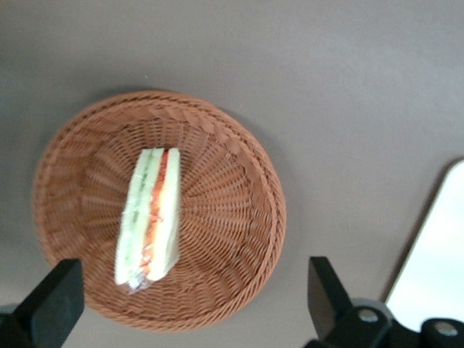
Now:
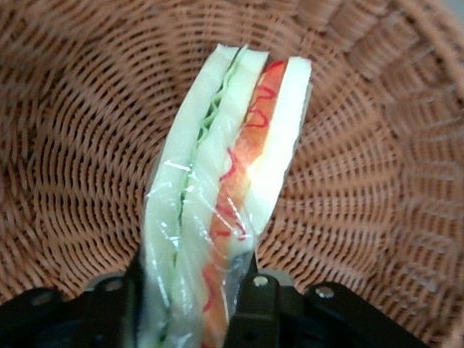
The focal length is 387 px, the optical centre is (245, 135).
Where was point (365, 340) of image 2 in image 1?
on the gripper
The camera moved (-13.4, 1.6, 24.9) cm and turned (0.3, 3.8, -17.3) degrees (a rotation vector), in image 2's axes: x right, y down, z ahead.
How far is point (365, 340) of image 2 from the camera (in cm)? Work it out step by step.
In image 1: it moves with the camera, so can't triangulate
Estimated depth ≈ 9.5 cm
